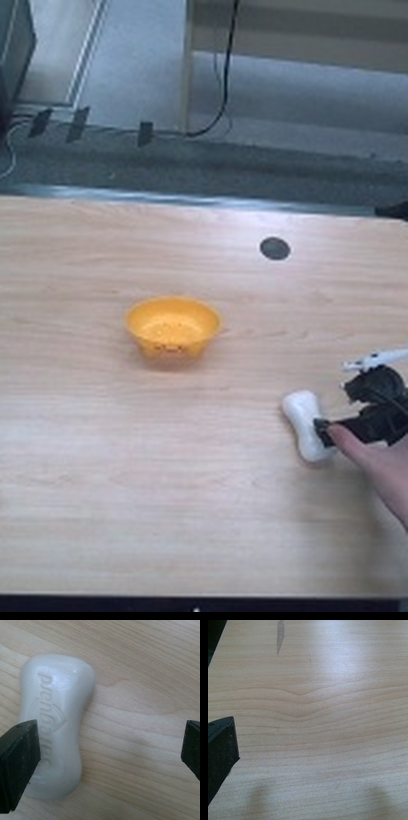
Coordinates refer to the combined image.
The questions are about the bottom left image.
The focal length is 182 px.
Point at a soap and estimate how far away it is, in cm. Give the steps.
Location: (56, 716)
Edge pixels: (55, 798), (58, 654)
Apparent size = sqrt((58 - 55)^2 + (798 - 654)^2) = 144 px
Real size: about 9.1 cm
Depth = focal length * real size / apparent size = 182 * 9.1 / 144 = 11.5 cm
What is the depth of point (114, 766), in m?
0.13
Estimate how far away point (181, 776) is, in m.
0.13
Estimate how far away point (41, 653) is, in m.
0.14
